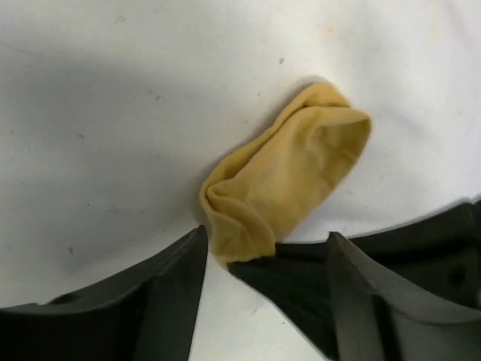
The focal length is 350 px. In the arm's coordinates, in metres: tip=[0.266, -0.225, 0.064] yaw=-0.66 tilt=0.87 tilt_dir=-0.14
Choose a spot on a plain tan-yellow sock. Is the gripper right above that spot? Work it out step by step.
Plain tan-yellow sock: at (282, 172)
Going straight down, the gripper lands at: (225, 212)
Error right in the image ≈ 0.048 m
Error up in the image ≈ 0.004 m
Image right, in the arm's axes = (cos(yaw), sin(yaw)) = (cos(-0.66), sin(-0.66)) = (0.790, -0.613)
Image up, in the arm's axes = (-sin(yaw), cos(yaw)) = (0.613, 0.790)
Move = error right · image right + error up · image up = 0.048 · (0.790, -0.613) + 0.004 · (0.613, 0.790) = (0.040, -0.026) m
Goal = tip + move = (0.266, -0.225) + (0.040, -0.026) = (0.306, -0.251) m
Length of the move = √(0.040² + (-0.026)²) = 0.048 m
Lined up (within 0.02 m)? 0.048 ≥ 0.02, so no
